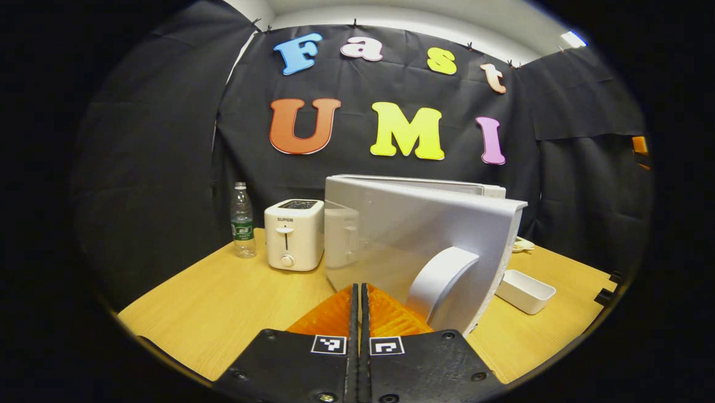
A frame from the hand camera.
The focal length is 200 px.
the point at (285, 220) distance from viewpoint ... 15.2 inches
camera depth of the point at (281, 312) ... 10.2 inches
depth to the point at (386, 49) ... 28.7 inches
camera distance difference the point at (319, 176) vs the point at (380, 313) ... 26.3 inches
